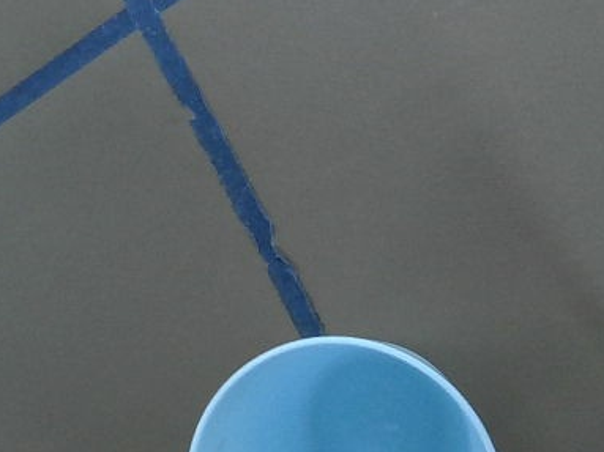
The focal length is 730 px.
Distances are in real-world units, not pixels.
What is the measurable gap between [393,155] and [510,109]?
0.133 ft

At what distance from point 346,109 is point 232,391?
117 millimetres

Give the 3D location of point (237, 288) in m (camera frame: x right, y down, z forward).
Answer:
(-0.024, 0.023, 0.266)

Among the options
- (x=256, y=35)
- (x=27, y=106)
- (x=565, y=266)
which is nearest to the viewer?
(x=565, y=266)

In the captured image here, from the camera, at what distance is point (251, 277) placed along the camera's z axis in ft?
0.868

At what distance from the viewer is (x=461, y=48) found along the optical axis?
0.824 ft

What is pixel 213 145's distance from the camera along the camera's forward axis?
0.886 feet

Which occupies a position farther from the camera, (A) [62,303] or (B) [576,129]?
(A) [62,303]

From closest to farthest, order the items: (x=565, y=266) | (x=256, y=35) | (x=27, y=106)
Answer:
(x=565, y=266)
(x=256, y=35)
(x=27, y=106)

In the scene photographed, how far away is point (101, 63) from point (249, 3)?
0.204 feet

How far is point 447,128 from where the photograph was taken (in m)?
0.251

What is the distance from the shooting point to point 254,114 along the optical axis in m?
0.267

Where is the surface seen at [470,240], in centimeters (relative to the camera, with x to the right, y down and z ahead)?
(5.7, 0.5, 24.8)

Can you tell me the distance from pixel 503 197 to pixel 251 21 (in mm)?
110

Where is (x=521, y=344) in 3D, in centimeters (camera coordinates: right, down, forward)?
(7.2, 3.9, 24.3)

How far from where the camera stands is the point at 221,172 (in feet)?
0.882

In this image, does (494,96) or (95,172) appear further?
(95,172)

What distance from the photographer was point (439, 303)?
249mm

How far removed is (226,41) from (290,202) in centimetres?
6.4

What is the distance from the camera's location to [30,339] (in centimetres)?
28.4

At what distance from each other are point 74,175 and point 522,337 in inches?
6.91

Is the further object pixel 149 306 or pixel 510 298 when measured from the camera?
pixel 149 306

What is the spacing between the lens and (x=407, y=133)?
10.01 inches
